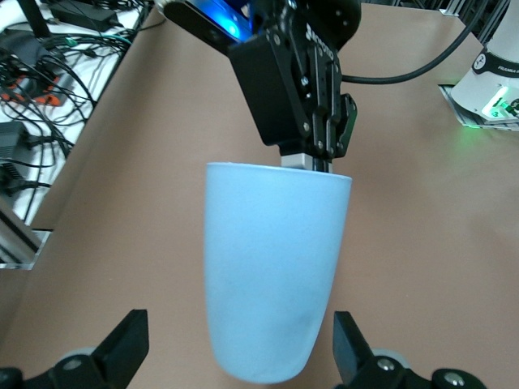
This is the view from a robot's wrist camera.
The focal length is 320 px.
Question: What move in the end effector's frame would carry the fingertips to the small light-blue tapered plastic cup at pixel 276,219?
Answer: 1.9cm to the right, 4.7cm up, 3.3cm forward.

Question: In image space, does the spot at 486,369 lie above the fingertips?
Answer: No.

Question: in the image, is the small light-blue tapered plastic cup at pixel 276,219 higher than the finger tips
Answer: Yes.

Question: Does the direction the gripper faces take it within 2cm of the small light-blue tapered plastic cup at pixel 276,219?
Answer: No.

